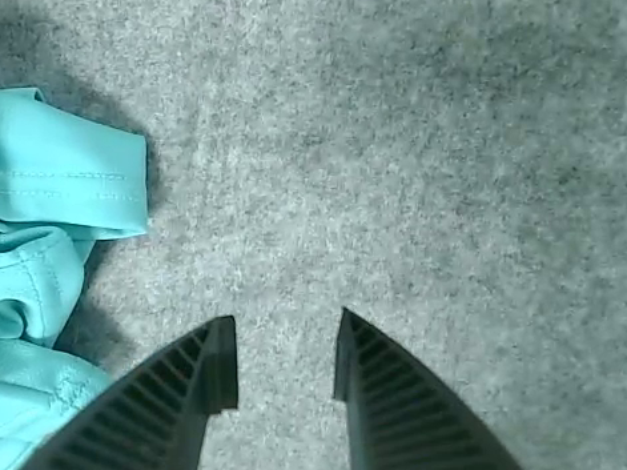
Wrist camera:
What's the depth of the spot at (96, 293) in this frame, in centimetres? 22.2
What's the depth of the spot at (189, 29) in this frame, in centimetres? 20.0
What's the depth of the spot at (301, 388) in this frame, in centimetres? 23.6
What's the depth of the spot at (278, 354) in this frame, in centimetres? 23.2
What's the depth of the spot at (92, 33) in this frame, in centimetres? 19.8
